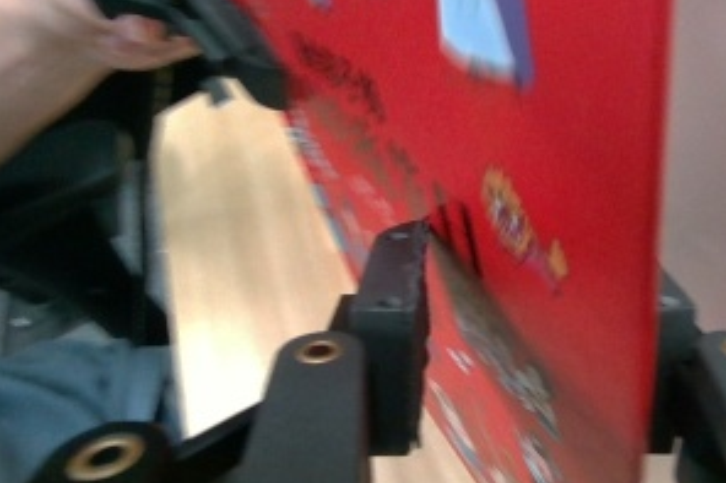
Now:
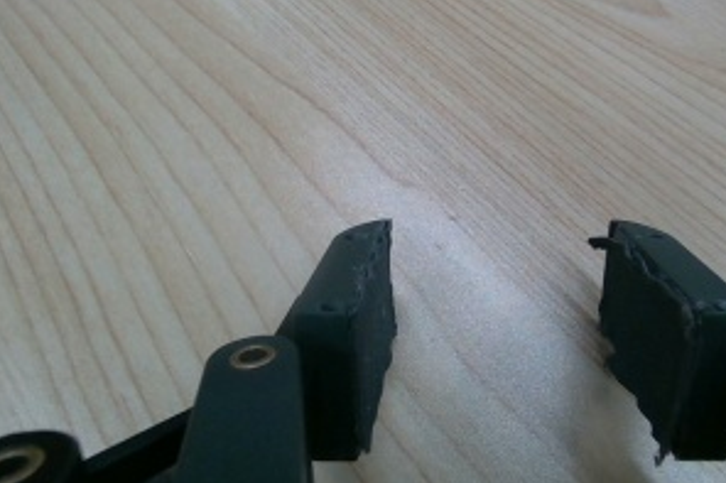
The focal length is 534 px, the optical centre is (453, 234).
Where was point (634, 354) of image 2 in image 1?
on the gripper
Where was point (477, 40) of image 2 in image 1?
out of view
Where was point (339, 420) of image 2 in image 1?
on the gripper
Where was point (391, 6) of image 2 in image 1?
hidden
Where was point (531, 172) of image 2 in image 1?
out of view
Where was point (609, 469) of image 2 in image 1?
out of view
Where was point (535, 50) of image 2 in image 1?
out of view
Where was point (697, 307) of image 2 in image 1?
on the gripper
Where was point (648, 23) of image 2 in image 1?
out of view
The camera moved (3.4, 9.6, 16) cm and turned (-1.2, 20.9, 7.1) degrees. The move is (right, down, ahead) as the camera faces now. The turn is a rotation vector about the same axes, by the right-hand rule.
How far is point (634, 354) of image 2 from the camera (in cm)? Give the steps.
In image 1: it moves with the camera, so can't triangulate
Depth by eye: about 8.3 cm
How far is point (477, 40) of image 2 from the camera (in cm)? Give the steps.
In image 1: out of view, so can't triangulate
Depth by eye: about 15.1 cm
